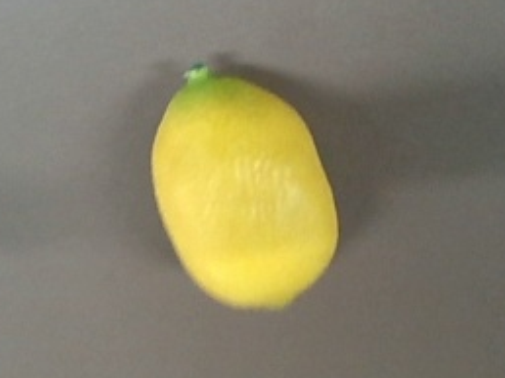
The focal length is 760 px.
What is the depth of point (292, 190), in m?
0.256
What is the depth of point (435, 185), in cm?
30.8
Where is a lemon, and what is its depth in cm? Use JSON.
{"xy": [245, 198], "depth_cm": 25.4}
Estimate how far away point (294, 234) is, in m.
0.260
